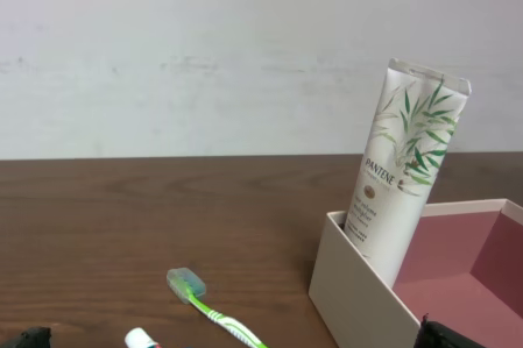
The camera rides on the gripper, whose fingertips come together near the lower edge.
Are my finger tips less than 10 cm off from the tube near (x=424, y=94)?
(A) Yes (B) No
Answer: B
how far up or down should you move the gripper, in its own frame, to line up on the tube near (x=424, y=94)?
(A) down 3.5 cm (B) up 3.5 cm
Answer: B
